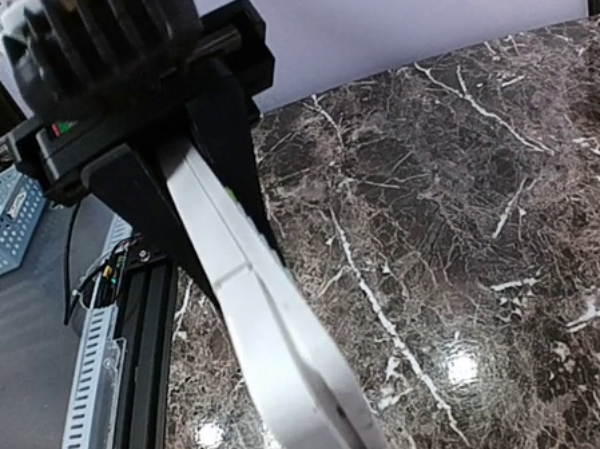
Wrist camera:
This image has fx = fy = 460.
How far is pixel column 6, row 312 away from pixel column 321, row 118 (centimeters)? Straight line: 53.9 centimeters.
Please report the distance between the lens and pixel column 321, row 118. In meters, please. Estimated at 0.618 meters.
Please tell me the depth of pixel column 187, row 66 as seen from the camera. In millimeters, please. That's 145 millimeters.
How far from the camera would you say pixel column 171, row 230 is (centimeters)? 14.6 centimeters from the camera.
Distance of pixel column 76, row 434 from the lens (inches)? About 15.0 inches from the camera.
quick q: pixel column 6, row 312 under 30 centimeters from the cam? No
